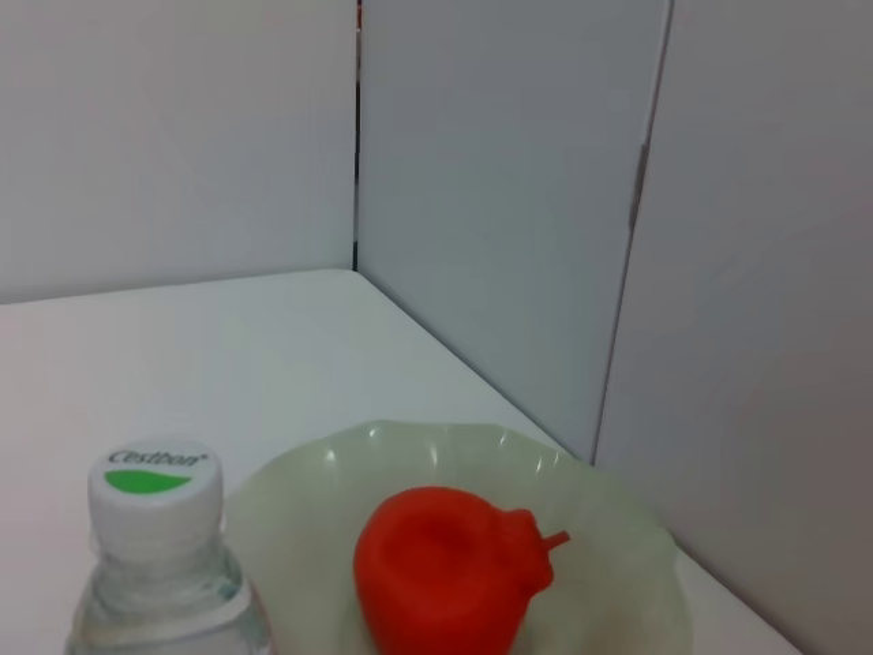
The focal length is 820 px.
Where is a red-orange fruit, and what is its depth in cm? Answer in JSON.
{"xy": [452, 566], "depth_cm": 37.0}
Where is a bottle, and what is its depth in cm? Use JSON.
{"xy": [157, 547], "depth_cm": 20.2}
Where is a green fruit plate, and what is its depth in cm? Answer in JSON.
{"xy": [609, 513], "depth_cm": 41.9}
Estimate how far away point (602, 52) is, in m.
0.471
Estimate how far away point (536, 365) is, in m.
0.582
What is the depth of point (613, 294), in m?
0.495
